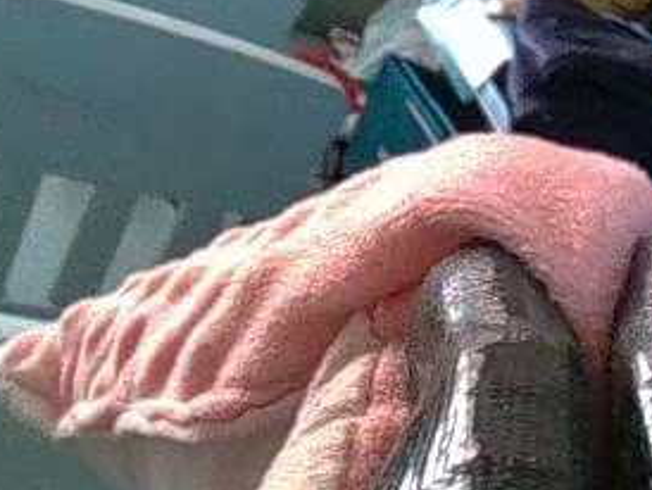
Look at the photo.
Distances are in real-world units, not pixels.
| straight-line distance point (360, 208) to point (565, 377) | 6.1cm |
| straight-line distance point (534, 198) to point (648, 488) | 4.4cm |
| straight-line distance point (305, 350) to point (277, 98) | 86.6cm |
